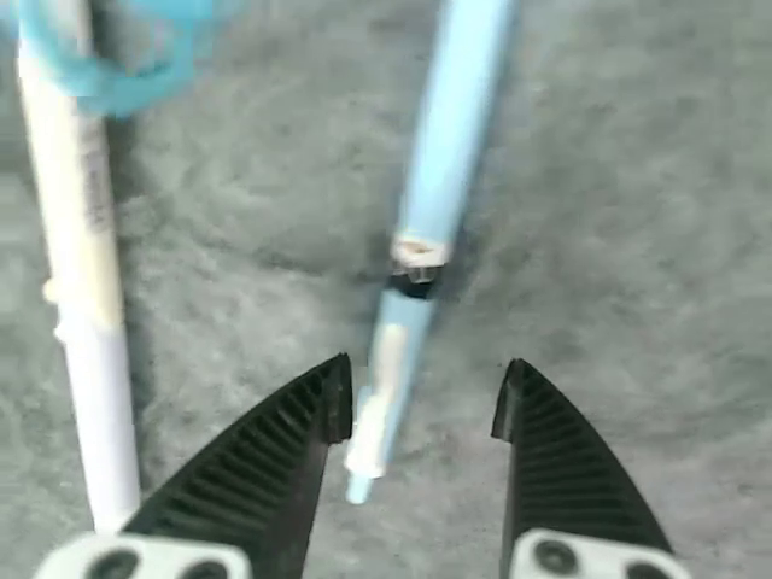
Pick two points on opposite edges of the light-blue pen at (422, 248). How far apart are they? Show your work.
Actual span ≈ 1.3 cm
Edge pixels: (393, 241), (450, 255)
Apparent span = √((450 − 393)² + (255 − 241)²) = 59 px
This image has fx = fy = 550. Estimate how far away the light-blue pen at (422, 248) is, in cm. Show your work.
Depth = focal length × actual span / apparent span = 550 × 1.3 / 59 = 12.1 cm
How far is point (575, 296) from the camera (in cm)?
12.7
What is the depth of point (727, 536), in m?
0.159
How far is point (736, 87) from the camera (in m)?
0.107
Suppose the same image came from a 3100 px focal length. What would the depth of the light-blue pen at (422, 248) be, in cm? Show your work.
Depth = focal length × actual span / apparent span = 3100 × 1.3 / 59 = 68.3 cm
